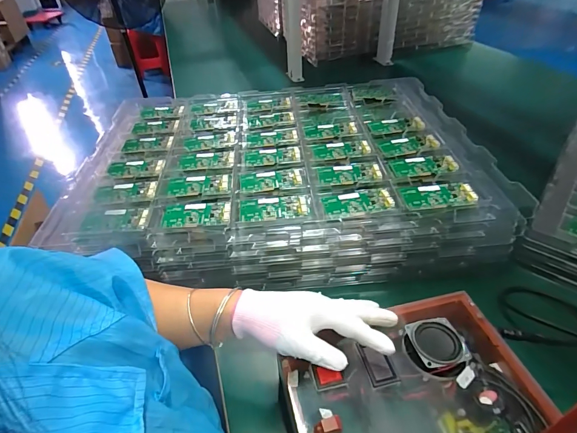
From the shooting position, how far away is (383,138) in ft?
2.03

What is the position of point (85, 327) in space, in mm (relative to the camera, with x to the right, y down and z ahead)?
(-133, 72, 218)

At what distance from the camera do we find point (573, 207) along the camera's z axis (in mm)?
551

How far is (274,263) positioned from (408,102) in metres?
0.47

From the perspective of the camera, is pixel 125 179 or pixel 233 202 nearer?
pixel 233 202

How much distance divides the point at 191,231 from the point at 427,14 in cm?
129.0

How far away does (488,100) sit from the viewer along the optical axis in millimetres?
958

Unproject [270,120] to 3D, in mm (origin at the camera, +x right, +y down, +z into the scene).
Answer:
(-37, -193, 694)

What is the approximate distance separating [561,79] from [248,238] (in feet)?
4.66

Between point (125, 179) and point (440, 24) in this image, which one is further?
point (440, 24)

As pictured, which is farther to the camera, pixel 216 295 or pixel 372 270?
pixel 372 270

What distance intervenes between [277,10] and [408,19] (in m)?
0.64

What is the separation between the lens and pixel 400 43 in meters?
1.29

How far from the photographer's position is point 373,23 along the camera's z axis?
4.091 ft

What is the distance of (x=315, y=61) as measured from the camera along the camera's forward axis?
51.33 inches

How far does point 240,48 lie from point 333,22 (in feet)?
1.75

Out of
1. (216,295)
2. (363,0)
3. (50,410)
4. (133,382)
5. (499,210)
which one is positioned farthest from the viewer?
(363,0)

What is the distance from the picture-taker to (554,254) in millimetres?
510

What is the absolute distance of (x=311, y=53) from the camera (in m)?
1.37

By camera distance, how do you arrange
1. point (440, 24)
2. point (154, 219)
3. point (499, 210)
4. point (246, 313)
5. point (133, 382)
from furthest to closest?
point (440, 24) > point (154, 219) > point (499, 210) > point (246, 313) > point (133, 382)

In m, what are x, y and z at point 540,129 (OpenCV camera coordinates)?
(0.610, -0.211, 0.858)

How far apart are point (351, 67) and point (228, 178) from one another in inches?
37.58

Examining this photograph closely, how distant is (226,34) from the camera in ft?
5.66
